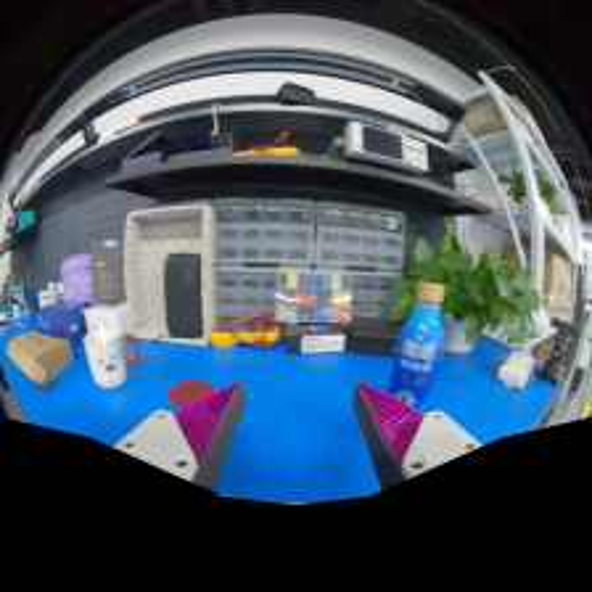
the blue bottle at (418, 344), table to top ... 8.7 inches.
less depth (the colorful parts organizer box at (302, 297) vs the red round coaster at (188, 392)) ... The red round coaster.
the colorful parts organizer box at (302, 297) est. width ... 4.9 inches.
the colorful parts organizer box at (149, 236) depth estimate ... 21.8 inches.
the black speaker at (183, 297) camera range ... 20.7 inches.
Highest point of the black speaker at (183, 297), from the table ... 8.4 inches.
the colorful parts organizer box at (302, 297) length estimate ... 7.7 inches.
